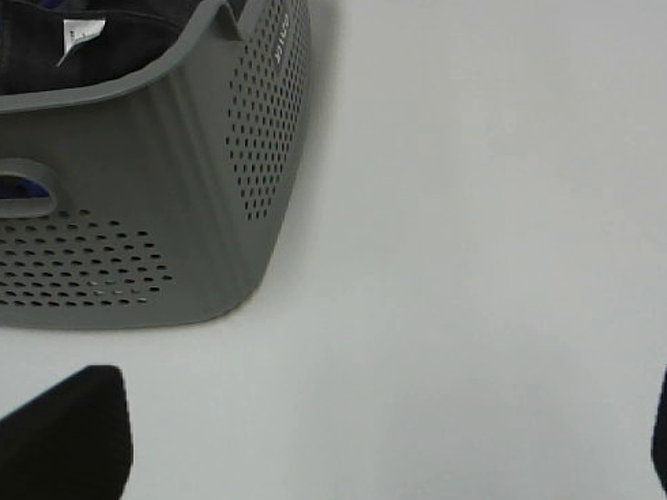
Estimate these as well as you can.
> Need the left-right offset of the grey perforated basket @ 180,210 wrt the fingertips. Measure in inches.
left 4.1
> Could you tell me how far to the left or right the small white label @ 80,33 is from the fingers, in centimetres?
left 19.6
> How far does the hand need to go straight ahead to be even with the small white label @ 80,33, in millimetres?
354
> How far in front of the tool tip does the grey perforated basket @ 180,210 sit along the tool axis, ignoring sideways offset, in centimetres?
22.2
